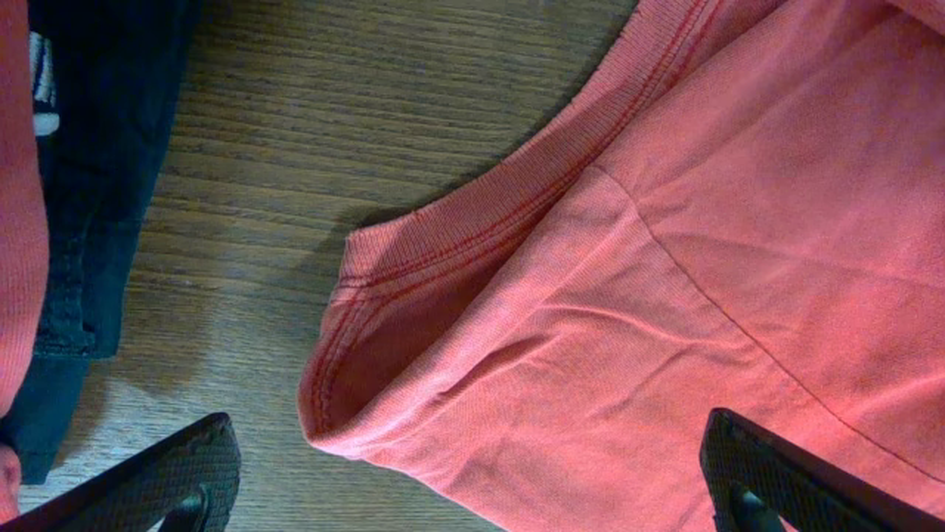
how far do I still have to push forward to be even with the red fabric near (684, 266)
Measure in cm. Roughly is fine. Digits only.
8
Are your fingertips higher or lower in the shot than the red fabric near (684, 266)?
lower
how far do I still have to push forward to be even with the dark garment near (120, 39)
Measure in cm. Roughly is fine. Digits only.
5
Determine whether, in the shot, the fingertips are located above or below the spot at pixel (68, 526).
above
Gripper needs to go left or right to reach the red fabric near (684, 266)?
right
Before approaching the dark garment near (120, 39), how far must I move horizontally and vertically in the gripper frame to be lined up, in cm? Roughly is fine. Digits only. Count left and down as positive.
[8, -7]
